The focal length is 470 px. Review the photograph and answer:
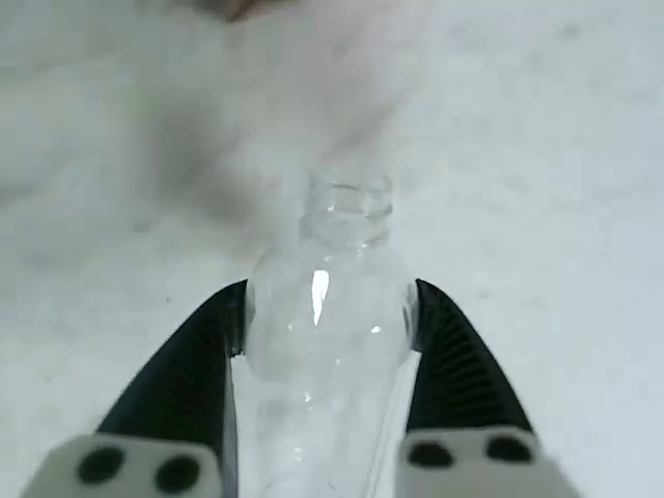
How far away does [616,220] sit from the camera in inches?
8.18

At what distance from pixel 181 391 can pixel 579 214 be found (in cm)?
17.5

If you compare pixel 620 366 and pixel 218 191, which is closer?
pixel 218 191

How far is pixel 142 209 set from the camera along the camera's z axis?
0.150 metres

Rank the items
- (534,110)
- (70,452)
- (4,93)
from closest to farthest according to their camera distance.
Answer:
1. (70,452)
2. (4,93)
3. (534,110)

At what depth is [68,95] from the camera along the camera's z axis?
134 millimetres

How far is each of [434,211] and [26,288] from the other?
0.462ft

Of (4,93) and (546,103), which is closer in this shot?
(4,93)

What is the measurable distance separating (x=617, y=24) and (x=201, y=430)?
20.0 cm

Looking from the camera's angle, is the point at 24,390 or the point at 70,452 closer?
the point at 70,452

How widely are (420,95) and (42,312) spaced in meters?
0.145

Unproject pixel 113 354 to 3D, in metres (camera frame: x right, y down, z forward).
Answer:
(-0.079, 0.036, 0.162)

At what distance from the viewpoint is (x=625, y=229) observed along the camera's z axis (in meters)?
0.211

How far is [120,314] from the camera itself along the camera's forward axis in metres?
0.159

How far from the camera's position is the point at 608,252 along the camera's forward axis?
21.1cm

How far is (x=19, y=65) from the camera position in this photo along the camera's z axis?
12.8 centimetres

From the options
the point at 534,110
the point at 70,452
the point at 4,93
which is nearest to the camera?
the point at 70,452

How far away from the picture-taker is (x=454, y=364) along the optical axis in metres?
0.103

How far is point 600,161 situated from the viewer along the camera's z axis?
0.196 meters

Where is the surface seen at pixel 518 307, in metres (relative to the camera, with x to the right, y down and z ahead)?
(0.076, 0.025, 0.203)

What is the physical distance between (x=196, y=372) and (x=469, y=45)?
0.455 ft

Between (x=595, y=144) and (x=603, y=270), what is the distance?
58 mm

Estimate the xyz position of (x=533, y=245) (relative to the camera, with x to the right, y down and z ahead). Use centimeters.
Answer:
(8.0, -0.2, 19.6)
